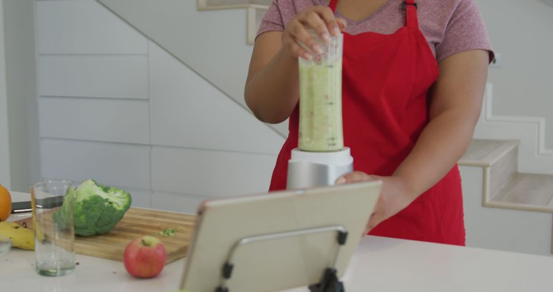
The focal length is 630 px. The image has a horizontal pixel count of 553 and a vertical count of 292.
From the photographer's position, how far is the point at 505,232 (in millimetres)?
2631

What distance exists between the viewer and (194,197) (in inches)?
124

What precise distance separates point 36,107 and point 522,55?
2786mm

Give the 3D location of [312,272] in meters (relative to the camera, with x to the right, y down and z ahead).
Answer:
(0.05, 0.16, 0.81)

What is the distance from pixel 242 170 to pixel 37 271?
1998 mm

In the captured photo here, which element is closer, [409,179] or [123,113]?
[409,179]

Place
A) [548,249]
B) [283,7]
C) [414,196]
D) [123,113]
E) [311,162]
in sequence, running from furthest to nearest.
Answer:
1. [123,113]
2. [548,249]
3. [283,7]
4. [414,196]
5. [311,162]

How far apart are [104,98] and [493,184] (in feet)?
6.65

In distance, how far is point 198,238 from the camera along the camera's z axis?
67cm

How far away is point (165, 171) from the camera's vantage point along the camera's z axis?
10.5 feet

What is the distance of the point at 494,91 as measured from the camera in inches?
143

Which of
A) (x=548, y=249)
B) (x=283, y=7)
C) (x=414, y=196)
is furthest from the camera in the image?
(x=548, y=249)

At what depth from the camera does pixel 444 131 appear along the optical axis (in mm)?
1203

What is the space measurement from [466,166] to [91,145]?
197 cm

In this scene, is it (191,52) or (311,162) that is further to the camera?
(191,52)

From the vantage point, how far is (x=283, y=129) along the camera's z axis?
9.45ft

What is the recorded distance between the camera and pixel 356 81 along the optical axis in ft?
4.25

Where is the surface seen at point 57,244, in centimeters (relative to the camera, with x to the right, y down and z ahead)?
(-34, 16, 99)

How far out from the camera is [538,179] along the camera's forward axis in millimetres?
3381

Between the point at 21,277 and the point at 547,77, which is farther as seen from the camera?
the point at 547,77

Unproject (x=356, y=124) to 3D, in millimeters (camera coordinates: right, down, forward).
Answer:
(167, -44, 1310)

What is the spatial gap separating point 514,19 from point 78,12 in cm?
243

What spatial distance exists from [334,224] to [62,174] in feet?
10.1
